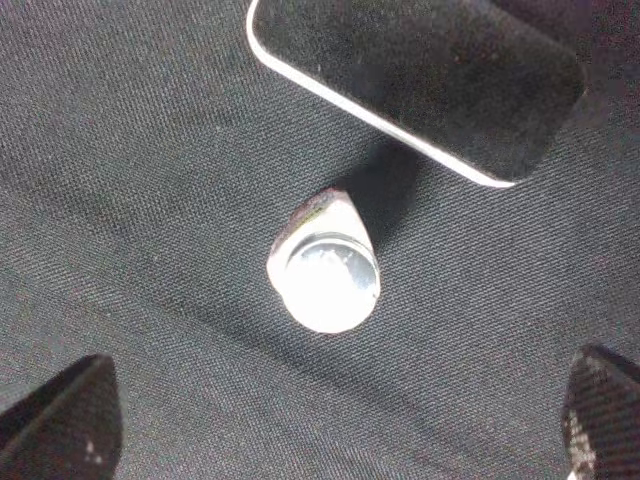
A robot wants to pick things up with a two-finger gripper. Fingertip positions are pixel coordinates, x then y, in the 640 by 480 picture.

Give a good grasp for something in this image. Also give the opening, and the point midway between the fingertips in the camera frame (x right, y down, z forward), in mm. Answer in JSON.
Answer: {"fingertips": [[250, 272], [399, 244]], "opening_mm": 55, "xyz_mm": [2, 8, 220]}

